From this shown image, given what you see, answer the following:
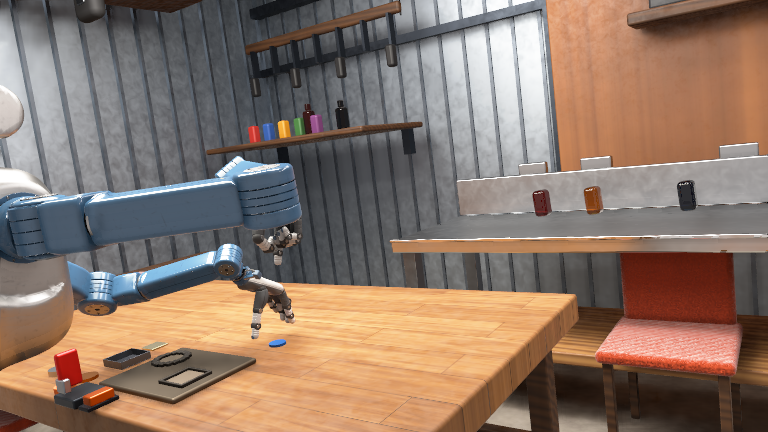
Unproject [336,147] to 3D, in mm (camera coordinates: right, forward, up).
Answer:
(-395, 4841, 570)

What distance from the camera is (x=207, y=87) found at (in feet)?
15.175

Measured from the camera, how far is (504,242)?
2586 millimetres

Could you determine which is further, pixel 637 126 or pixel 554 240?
pixel 637 126

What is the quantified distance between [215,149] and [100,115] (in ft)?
2.612

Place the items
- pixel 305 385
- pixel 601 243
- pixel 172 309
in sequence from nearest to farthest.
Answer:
pixel 305 385 → pixel 601 243 → pixel 172 309

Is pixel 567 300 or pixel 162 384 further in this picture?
pixel 567 300

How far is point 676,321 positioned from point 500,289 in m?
1.765

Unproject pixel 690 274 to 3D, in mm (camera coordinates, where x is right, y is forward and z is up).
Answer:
(1286, 2443, -245)

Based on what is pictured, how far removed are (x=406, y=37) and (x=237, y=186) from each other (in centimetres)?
339.7

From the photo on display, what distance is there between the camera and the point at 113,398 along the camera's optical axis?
1.594 meters

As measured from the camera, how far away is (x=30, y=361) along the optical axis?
2074 millimetres

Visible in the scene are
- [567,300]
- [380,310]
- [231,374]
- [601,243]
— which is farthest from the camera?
[601,243]

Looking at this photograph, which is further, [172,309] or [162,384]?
[172,309]

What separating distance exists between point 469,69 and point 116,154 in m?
2.500

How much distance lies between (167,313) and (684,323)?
7.276 feet

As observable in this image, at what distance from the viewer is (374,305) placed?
223.2 cm

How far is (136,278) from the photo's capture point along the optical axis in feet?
5.944

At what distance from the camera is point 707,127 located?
3.215m

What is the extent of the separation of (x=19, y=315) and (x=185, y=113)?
11.434 feet

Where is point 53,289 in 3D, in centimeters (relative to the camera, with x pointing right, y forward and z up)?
(-71.8, 126.4, -16.0)

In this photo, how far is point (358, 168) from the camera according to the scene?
475.0 cm

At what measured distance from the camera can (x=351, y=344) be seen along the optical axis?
5.958 ft
